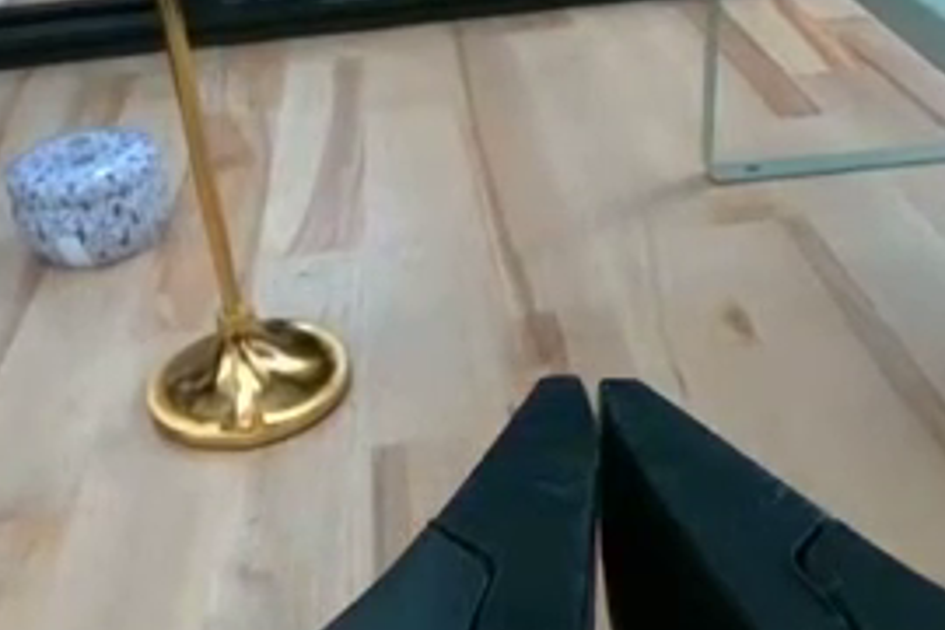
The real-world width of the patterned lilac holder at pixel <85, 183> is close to 0.059 m.
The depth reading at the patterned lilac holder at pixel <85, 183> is 0.443 m.
